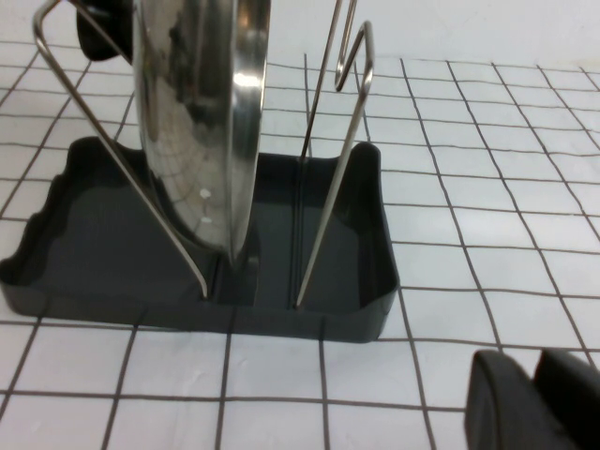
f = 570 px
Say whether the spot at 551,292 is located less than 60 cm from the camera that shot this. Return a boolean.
True
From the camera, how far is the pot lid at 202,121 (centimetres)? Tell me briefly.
19.1 cm.
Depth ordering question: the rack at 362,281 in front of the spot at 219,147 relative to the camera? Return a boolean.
False
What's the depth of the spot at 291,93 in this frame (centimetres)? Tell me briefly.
Looks like 49.7 cm.
